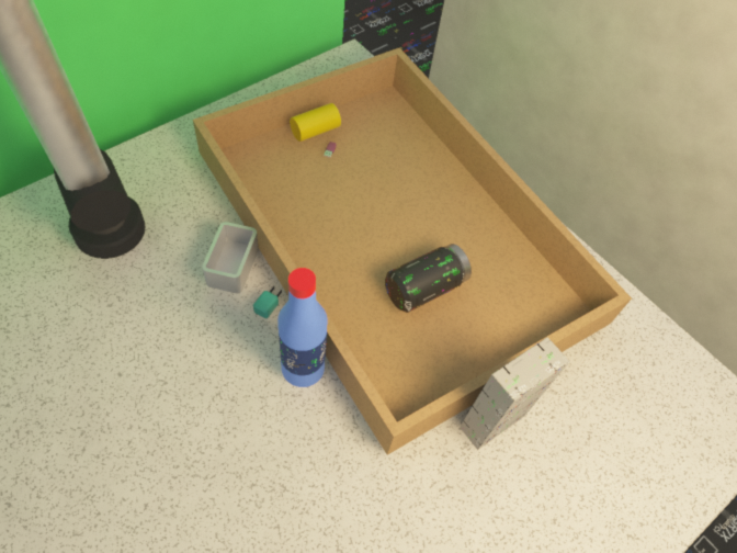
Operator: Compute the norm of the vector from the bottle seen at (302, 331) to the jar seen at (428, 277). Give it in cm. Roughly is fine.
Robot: Approximately 24 cm.
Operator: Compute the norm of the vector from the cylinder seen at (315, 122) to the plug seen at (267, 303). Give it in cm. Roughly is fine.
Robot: Approximately 35 cm.
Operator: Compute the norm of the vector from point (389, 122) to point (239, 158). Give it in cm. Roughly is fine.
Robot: Approximately 28 cm.
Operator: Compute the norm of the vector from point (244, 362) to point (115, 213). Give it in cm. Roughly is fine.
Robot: Approximately 28 cm.
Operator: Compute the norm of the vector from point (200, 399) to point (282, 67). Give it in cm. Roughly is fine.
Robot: Approximately 73 cm.
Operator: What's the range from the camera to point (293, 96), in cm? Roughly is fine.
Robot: Looks like 108 cm.
